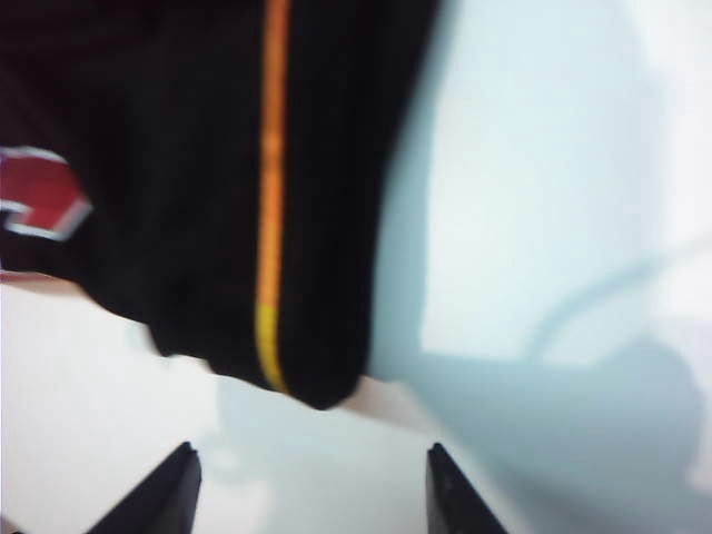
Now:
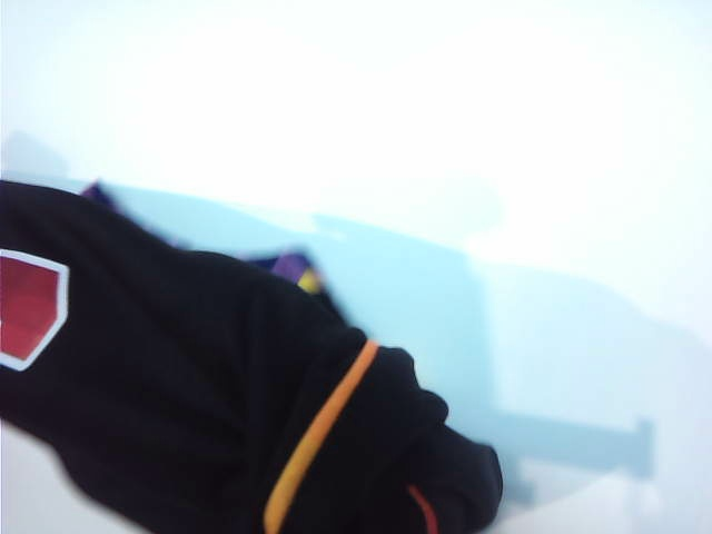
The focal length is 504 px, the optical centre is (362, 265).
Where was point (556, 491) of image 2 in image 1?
[471, 119]
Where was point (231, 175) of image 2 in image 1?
out of view
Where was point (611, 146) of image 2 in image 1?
out of view
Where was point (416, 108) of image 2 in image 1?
out of view
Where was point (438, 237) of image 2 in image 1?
out of view
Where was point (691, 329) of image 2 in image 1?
out of view
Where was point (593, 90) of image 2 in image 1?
out of view
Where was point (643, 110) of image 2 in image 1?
out of view
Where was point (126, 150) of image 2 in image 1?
out of view
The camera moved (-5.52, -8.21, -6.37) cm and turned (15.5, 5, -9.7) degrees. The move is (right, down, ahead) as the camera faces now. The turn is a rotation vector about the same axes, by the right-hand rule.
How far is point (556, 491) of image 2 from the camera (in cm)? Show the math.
In image 1: (471, 119)
Lens distortion: small
Without the rotation = (471, 119) rotated by (-15.5, -5, 9.7) degrees = (433, 275)
Shift in y = 275 - 491 = -216 px
Pixels from centre = 275 - 265 = 10 px
Depth = (focal length * move down - pixels from centre * move ahead) / shift = (504 * (-8.21) - 10 * (-6.37)) / (-216) = (-4137.84 - (-63.7)) / (-216) = -4074.14 / (-216) = 18.9 cm
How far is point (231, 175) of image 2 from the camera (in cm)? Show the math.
In image 1: out of view, so can't triangulate
Depth ≈ 28.4 cm
